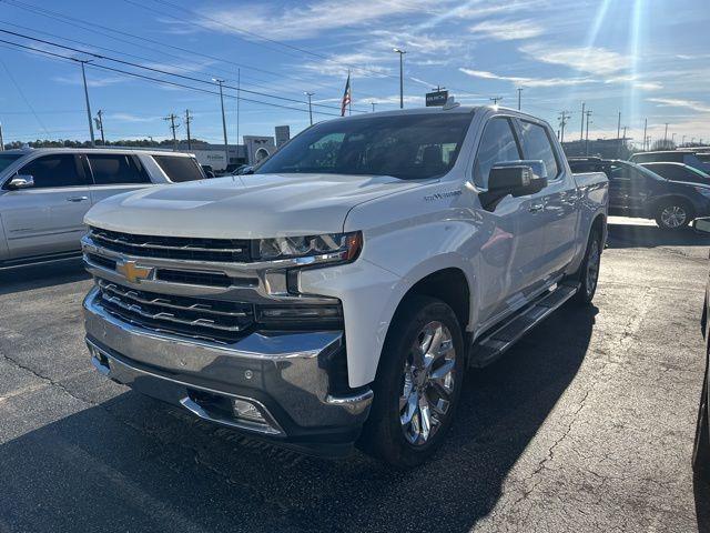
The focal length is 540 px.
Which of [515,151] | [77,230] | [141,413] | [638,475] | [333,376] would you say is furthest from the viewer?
[77,230]

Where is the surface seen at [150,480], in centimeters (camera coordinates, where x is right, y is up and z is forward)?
(-107, -111, 280)

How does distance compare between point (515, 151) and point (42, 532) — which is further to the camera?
point (515, 151)

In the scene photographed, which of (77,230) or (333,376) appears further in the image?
(77,230)

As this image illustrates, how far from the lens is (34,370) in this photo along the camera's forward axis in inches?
173

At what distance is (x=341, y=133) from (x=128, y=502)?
112 inches

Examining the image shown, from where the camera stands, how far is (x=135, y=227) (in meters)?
2.62

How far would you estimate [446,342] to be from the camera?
3.03 m

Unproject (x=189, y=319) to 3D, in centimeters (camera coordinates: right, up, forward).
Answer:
(-78, -25, 253)

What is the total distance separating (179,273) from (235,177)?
143cm

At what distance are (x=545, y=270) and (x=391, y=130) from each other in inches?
72.7

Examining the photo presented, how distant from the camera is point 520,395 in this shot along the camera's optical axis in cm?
381

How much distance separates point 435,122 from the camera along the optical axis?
3.78 metres

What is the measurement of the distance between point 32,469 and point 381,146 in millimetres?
2885

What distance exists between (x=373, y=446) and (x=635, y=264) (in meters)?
7.75

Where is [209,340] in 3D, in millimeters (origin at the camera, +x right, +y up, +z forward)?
(-655, -331, 2410)

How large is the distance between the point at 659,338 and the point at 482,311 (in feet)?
8.69

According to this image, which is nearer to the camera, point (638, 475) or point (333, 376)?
point (333, 376)

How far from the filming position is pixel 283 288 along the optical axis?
2283 millimetres

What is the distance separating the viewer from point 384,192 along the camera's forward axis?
2695 mm

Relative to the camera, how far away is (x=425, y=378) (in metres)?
2.88

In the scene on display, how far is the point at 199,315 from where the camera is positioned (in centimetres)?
249

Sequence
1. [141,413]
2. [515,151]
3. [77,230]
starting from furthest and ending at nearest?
[77,230], [515,151], [141,413]
